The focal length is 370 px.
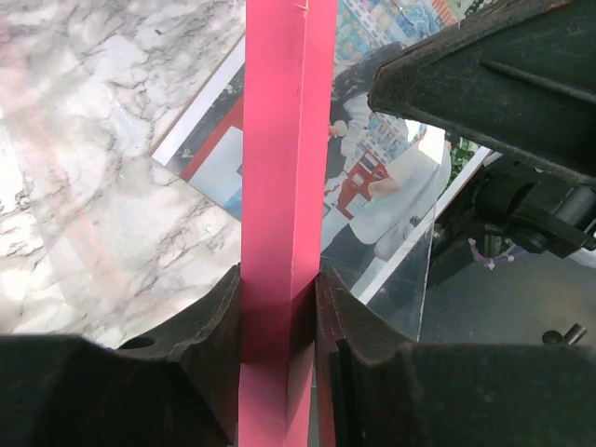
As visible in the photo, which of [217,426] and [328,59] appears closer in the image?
[217,426]

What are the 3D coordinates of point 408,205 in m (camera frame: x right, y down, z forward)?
(0.129, -0.027, 0.437)

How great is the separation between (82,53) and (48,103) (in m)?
0.051

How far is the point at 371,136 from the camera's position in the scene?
39.5 cm

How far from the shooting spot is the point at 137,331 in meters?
0.388

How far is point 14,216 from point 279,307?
0.322m

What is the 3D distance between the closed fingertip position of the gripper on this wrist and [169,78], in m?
0.257

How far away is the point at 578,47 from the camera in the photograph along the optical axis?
0.353 feet

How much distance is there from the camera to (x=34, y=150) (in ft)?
1.014

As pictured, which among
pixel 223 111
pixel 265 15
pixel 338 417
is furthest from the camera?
pixel 223 111

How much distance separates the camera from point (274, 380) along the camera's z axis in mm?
121

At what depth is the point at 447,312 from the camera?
0.522 metres

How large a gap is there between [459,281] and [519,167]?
171 millimetres

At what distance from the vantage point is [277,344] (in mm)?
119

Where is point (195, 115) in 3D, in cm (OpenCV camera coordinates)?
(-9.7, -10.4, 33.5)

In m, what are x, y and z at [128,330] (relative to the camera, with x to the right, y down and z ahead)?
(-0.183, 0.108, 0.385)

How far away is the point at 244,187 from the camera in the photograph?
11.6 centimetres

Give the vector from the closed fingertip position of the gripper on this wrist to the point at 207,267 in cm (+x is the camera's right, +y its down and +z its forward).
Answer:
(-9.4, 2.4, 24.2)

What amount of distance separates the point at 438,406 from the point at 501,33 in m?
0.121

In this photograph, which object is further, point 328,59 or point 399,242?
point 399,242

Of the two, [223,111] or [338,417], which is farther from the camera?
[223,111]

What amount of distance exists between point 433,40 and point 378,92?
0.024 m

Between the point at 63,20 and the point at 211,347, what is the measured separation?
0.333m

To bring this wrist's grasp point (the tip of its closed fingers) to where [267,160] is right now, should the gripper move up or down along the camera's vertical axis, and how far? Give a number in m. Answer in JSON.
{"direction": "up", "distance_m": 0.039}

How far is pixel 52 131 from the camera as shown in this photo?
0.309 metres

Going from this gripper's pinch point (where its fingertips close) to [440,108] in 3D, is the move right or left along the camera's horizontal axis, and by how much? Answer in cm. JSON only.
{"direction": "right", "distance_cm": 5.5}

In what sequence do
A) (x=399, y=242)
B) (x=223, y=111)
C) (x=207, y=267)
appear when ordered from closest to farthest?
1. (x=223, y=111)
2. (x=207, y=267)
3. (x=399, y=242)
